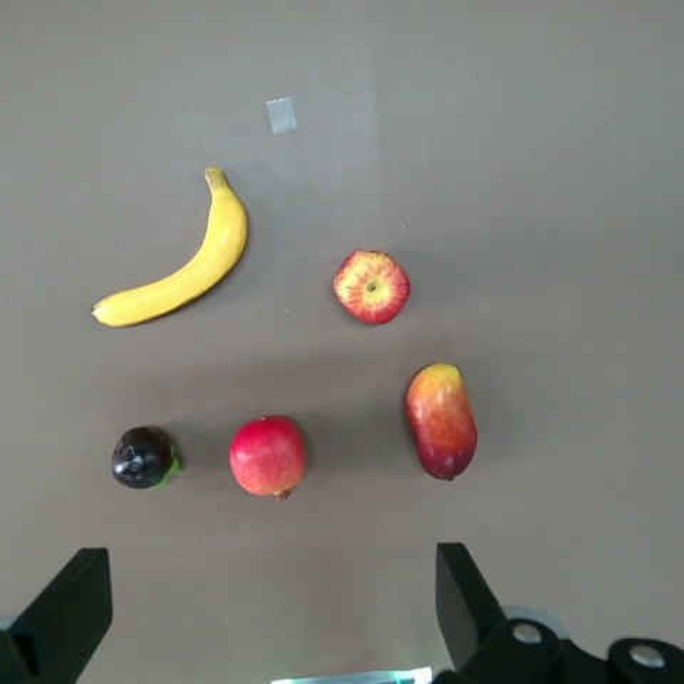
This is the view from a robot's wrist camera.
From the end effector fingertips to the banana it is 0.421 meters.
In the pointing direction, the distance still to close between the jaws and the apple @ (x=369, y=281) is 0.350 meters.
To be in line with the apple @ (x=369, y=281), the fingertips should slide 0.062 meters to the right.
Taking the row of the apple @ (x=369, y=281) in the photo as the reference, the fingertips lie below it.
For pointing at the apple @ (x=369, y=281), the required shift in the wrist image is up.
